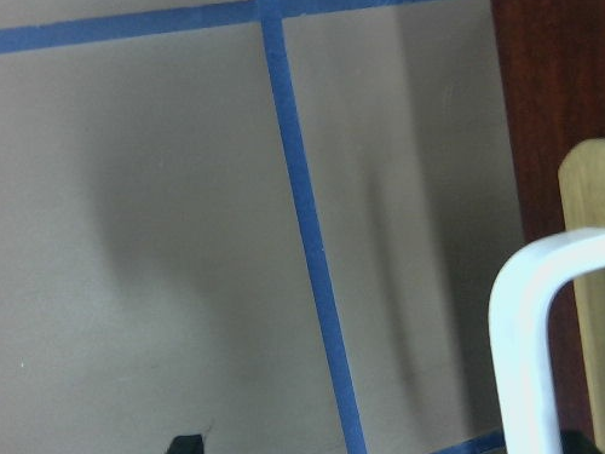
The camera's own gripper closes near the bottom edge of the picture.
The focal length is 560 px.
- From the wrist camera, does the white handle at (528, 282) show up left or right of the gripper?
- Right
